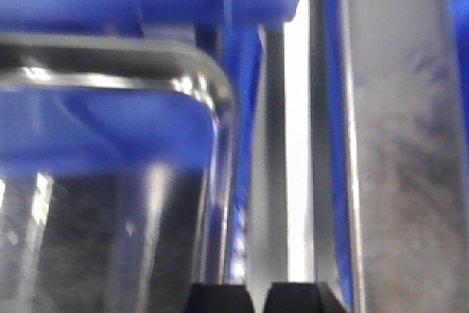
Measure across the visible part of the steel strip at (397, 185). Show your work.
Actual span ≈ 3.9 cm
Edges: (358, 189), (468, 179)
Apparent span = √((468 - 358)² + (189 - 179)²) = 110 px
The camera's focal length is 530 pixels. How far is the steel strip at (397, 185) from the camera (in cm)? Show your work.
Depth = focal length × actual span / apparent span = 530 × 3.9 / 110 = 18.8 cm
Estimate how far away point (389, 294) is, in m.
0.178
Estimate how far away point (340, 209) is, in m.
0.210
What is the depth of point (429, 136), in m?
0.198
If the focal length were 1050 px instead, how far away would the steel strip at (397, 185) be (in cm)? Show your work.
Depth = focal length × actual span / apparent span = 1050 × 3.9 / 110 = 37.2 cm
